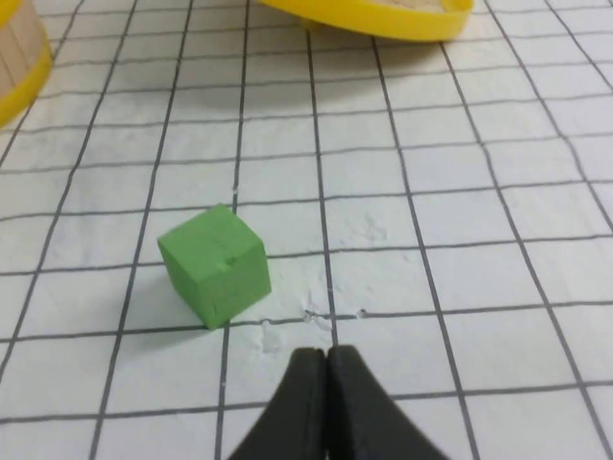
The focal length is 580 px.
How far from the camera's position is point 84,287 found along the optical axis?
281 millimetres

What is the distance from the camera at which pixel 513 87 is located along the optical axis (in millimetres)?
385

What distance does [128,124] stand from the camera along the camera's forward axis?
1.240 feet

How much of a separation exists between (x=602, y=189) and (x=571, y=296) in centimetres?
8.0

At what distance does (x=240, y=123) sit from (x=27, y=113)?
0.484ft

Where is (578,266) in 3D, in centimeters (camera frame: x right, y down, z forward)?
(12.8, 1.7, 27.6)

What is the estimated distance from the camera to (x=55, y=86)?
0.415 metres

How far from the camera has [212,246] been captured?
0.807ft

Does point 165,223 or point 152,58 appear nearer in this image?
point 165,223

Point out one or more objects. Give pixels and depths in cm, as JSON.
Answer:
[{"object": "green cube", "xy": [216, 264], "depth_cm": 23.9}]

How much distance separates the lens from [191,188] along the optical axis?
33.0 cm

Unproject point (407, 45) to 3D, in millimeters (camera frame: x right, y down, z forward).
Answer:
(74, -136, 431)

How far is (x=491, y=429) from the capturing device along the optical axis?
8.71 inches

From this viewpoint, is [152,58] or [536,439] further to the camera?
[152,58]

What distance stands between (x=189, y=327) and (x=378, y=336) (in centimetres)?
8.5

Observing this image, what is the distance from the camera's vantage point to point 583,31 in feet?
1.415

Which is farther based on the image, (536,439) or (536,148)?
(536,148)

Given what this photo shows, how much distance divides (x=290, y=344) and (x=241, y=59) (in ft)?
0.832
